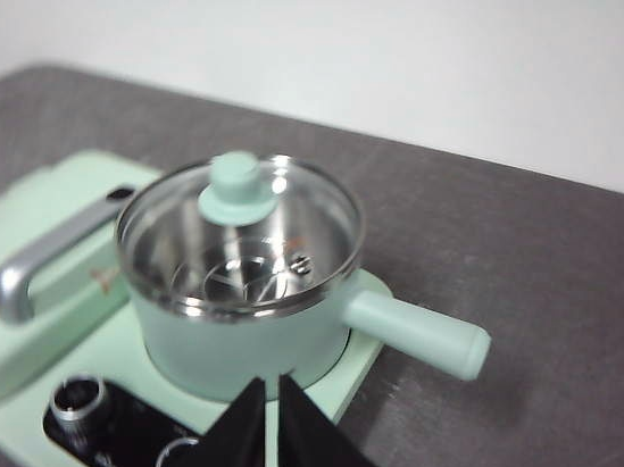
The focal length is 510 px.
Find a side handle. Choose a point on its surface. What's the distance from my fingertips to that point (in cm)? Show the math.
Where the fingertips would meet: pixel (273, 394), depth ~ 12.3 cm
Side handle: pixel (418, 332), depth ~ 29.5 cm
Forward = object depth - fingertip depth = 29.5 - 12.3 = 17.2 cm
Right of the fingertips ~ 8.5 cm
Down from the fingertips ~ 0.6 cm
Straight-line distance = sqrt(forward**2 + right**2 + down**2) = sqrt(17.2**2 + 8.5**2 + 0.6**2) = 19.2 cm
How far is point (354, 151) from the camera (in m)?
0.686
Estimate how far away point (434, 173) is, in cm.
63.7
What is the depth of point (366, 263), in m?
0.517
